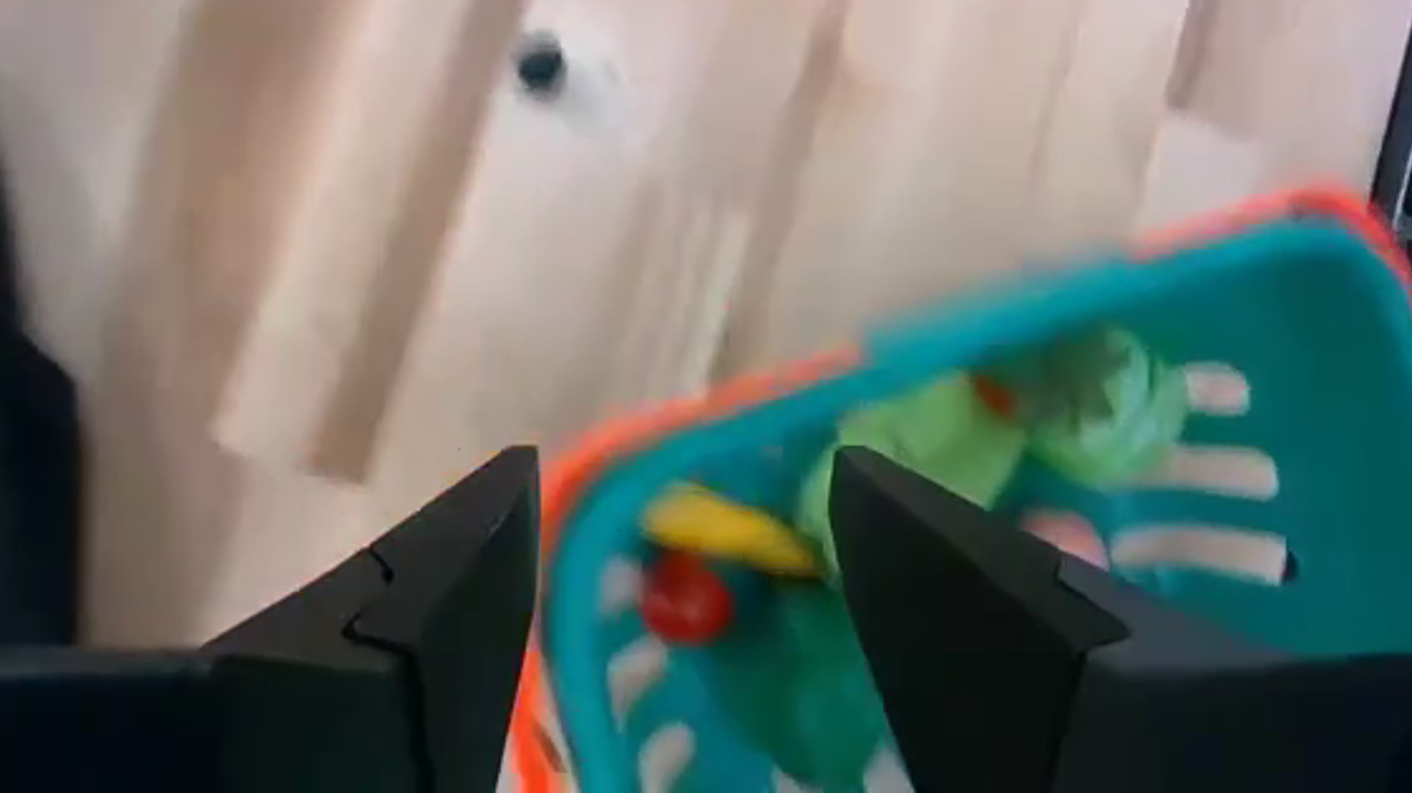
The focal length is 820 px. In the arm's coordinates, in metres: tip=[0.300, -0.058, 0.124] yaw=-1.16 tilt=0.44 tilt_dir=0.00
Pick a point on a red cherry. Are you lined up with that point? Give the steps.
Red cherry: at (685, 605)
Spot straight below the gripper: (640, 461)
Error right in the image ≈ 0.033 m
Error up in the image ≈ -0.052 m
Image right, in the arm's axes = (cos(yaw), sin(yaw)) = (cos(-1.16), sin(-1.16)) = (0.399, -0.917)
Image up, in the arm's axes = (-sin(yaw), cos(yaw)) = (0.917, 0.399)
Move = error right * image right + error up * image up = 0.033 * (0.399, -0.917) + (-0.052) * (0.917, 0.399) = (-0.035, -0.051) m
Target = tip + move = (0.300, -0.058) + (-0.035, -0.051) = (0.265, -0.109) m
Distance to move = sqrt((-0.035)^2 + (-0.051)^2) = 0.062 m
Lined up (within 0.02 m)? 0.062 >= 0.02, so no
